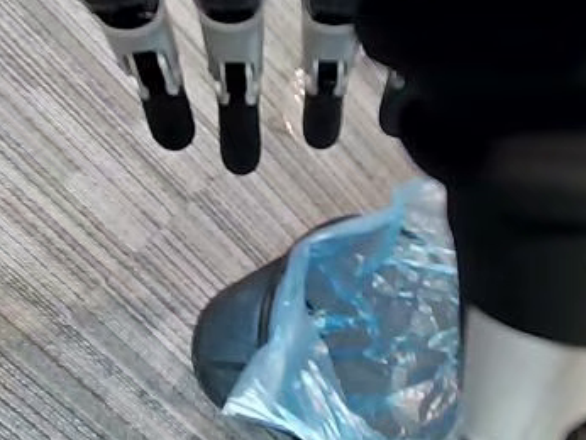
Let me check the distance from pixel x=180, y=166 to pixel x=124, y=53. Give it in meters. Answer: Somewhere around 0.492 meters.
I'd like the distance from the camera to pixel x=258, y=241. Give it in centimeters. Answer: About 65.1 centimeters.
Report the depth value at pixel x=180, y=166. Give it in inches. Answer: Close to 24.7 inches.
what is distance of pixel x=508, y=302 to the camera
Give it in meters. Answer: 0.060 meters, roughly.
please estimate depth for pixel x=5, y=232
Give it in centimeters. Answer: 52.1 centimeters.
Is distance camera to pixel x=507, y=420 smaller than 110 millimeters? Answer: yep
